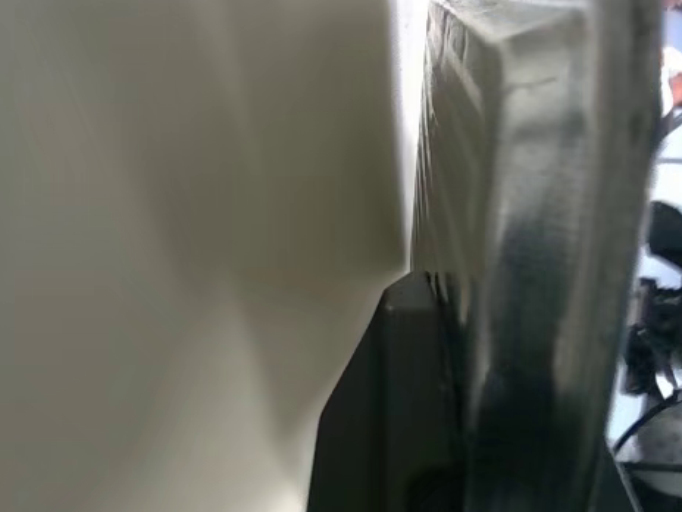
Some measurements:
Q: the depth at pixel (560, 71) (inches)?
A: 2.1 inches
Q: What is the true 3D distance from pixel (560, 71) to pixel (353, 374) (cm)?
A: 4.1 centimeters
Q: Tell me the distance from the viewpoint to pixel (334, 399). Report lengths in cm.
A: 6.9 centimeters
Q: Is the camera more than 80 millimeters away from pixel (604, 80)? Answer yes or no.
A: No
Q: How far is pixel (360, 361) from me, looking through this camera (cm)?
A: 7.1 centimeters
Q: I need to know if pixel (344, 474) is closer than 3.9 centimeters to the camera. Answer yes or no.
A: No
